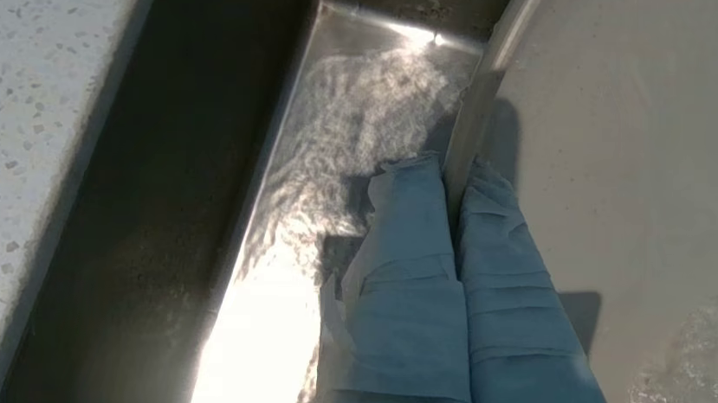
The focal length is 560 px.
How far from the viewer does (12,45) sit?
0.708ft

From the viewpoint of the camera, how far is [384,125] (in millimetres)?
456

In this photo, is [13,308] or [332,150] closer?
[13,308]

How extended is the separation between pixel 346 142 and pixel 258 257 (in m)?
0.11

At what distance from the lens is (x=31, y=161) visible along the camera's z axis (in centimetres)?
20.9

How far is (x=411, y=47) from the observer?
1.530 feet

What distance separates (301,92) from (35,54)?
0.829 feet

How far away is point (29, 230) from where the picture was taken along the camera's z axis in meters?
0.20

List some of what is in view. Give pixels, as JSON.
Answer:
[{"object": "white plate", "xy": [701, 152]}]

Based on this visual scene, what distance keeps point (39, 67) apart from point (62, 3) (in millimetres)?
28

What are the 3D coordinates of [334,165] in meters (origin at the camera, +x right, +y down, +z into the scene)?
(-0.018, -0.029, 0.446)

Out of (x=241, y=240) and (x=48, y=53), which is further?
(x=241, y=240)

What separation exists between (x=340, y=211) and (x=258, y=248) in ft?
0.23

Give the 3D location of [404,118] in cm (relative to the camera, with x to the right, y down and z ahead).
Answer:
(3.9, -6.9, 45.8)

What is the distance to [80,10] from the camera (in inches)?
8.70

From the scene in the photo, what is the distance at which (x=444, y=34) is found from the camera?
1.528ft

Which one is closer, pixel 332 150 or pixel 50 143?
pixel 50 143

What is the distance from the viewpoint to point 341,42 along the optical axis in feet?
1.53
